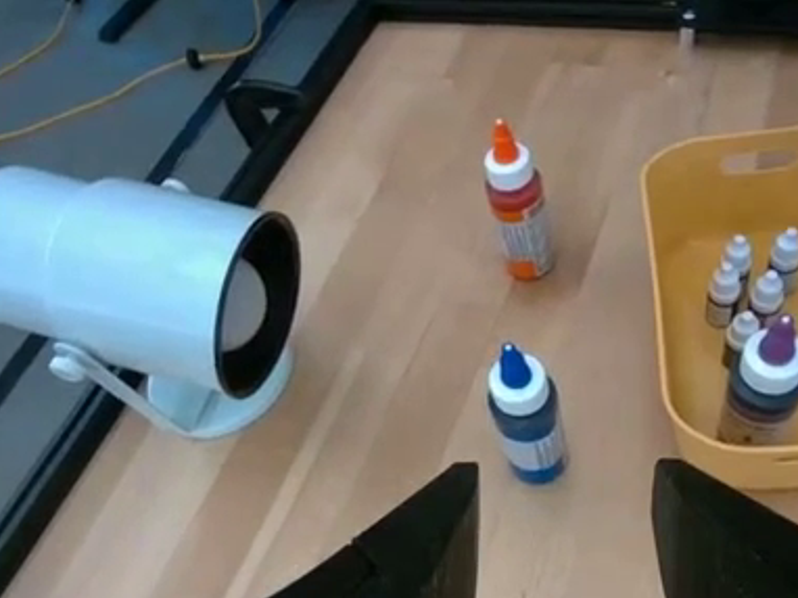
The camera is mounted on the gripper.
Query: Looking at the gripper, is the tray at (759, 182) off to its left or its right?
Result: Right.
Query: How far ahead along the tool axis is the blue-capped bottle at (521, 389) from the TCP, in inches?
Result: Approx. 7.9 in.
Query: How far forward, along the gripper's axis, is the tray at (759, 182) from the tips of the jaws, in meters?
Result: Approx. 0.326 m.
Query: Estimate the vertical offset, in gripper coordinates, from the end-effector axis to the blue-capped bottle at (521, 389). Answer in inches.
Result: 2.3 in down.
